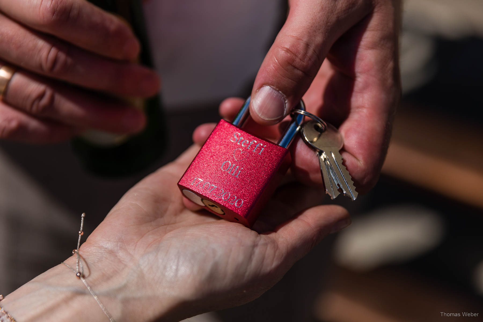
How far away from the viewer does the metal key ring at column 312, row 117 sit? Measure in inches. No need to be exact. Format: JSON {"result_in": 9}
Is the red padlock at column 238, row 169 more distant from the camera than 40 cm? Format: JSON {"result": false}
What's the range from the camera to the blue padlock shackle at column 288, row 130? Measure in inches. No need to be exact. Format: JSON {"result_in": 9}
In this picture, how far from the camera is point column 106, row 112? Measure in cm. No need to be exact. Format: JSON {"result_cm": 28}
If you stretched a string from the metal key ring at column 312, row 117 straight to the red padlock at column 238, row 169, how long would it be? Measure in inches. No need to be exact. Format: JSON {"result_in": 2}
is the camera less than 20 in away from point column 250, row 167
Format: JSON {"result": true}
